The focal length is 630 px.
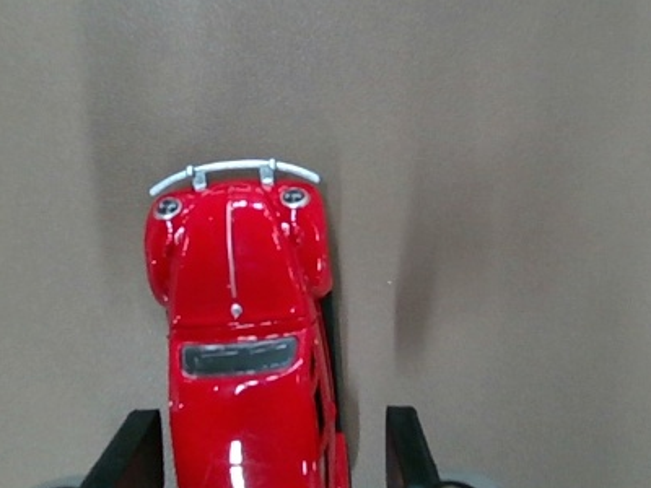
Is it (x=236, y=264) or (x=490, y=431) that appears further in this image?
(x=490, y=431)

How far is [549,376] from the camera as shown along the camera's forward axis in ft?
0.60

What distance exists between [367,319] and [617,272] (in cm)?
7.1

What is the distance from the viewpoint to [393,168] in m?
0.17

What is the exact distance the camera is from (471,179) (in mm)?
170

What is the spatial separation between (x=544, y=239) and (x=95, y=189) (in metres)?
0.12

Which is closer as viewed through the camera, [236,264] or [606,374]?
[236,264]

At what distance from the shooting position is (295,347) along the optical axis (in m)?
0.15

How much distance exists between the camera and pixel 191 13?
15.8 cm

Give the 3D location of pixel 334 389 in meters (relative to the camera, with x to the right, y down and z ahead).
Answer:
(0.002, 0.041, 0.182)

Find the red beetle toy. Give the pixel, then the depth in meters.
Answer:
(244, 326), 0.145 meters

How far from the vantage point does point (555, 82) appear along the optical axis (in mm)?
165

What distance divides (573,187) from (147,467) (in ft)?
0.43

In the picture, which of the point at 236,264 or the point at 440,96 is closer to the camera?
the point at 236,264

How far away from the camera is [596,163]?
0.557ft

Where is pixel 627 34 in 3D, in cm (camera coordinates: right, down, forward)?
(7.9, -5.5, 16.2)

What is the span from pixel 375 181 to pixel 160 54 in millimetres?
66

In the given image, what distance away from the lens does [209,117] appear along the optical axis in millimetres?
164
